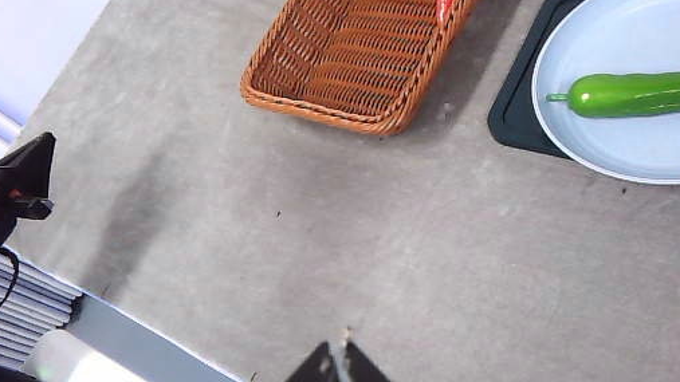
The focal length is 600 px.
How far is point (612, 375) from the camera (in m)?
0.395
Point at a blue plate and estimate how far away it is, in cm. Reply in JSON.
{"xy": [648, 149], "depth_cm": 44.1}
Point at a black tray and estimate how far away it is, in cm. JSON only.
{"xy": [515, 91], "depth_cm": 51.2}
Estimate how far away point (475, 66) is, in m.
0.547
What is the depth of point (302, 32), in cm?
60.3
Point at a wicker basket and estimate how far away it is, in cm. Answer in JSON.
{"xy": [354, 60], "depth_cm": 59.8}
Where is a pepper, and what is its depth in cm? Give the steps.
Location: (660, 91)
Opposite edges: (649, 73), (654, 115)
Apparent size = sqrt((654 - 649)^2 + (115 - 73)^2) = 42 px
Actual size ≈ 2.9 cm
Depth = focal length * actual size / apparent size = 600 * 2.9 / 42 = 41.4 cm
